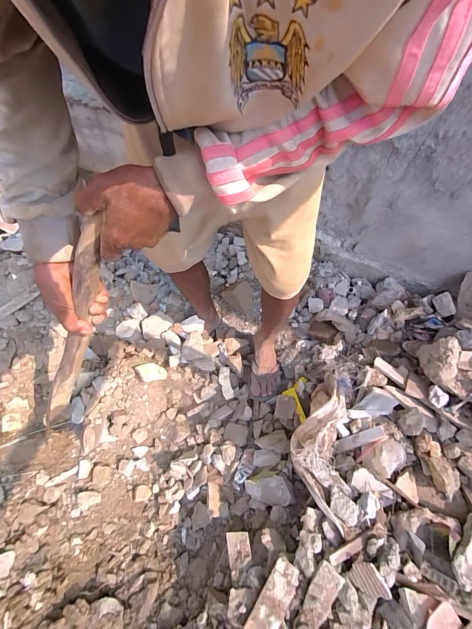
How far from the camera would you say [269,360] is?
99.0 centimetres

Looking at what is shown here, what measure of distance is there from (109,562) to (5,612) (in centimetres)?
21.0

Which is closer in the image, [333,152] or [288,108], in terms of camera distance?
[288,108]

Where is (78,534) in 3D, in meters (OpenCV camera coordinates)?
(-0.417, 0.582, 0.777)

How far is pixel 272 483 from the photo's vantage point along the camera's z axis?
755 mm

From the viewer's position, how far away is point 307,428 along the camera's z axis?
617 mm

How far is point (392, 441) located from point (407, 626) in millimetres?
314

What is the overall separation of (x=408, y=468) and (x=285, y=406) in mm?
338

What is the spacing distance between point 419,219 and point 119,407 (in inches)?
38.90

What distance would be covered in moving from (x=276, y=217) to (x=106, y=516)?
0.899 metres

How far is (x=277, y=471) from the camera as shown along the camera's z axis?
2.578 ft

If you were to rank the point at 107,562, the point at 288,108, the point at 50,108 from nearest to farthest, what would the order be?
the point at 288,108
the point at 50,108
the point at 107,562

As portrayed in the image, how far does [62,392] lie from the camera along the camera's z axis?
606 mm

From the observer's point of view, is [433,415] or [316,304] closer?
[433,415]

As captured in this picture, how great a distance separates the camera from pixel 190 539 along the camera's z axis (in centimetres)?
79.2

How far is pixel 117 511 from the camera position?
32.67 inches

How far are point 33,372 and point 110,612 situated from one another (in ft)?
2.181

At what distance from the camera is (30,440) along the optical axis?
2.822 ft

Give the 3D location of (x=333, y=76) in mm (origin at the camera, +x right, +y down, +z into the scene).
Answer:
(63, -156, 192)

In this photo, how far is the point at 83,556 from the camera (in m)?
0.747

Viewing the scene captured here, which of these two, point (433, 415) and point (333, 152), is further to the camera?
point (433, 415)

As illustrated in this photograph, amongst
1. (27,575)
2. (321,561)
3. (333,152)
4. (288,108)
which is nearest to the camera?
(288,108)

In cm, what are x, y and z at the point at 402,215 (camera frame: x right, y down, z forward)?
(49.2, -29.2, 87.1)
